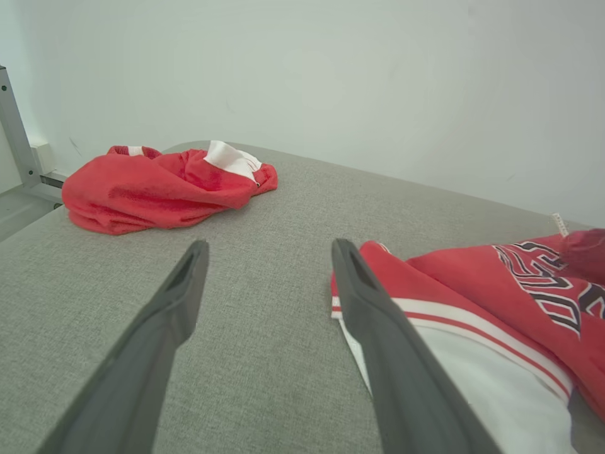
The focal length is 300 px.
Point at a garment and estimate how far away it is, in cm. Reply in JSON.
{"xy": [138, 190], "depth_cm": 27.2}
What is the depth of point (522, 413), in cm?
16.7
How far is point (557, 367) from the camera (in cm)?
18.2
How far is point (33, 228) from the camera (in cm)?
29.6
